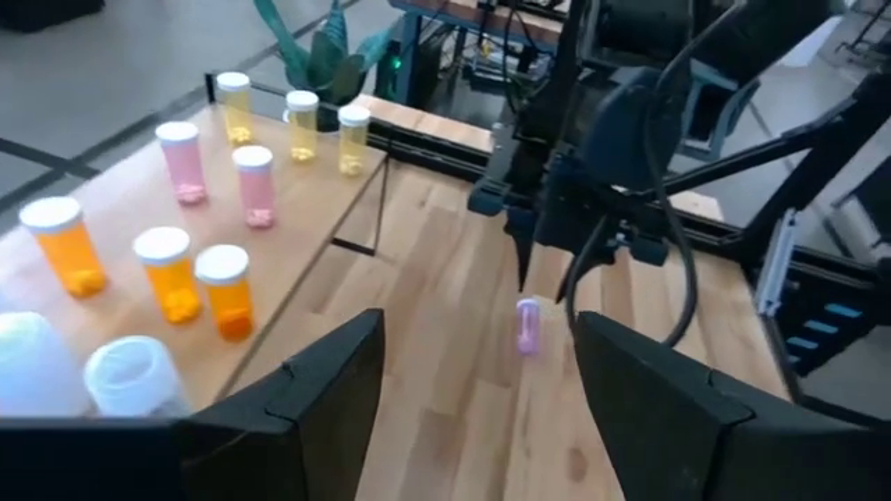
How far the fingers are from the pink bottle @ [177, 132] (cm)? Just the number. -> 32.5
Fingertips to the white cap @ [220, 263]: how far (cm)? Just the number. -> 19.7
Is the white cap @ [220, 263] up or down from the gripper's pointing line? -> down
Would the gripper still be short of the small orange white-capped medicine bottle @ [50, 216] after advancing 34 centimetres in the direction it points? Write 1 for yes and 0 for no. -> 0
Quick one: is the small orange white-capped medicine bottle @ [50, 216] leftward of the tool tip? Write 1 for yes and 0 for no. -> 1
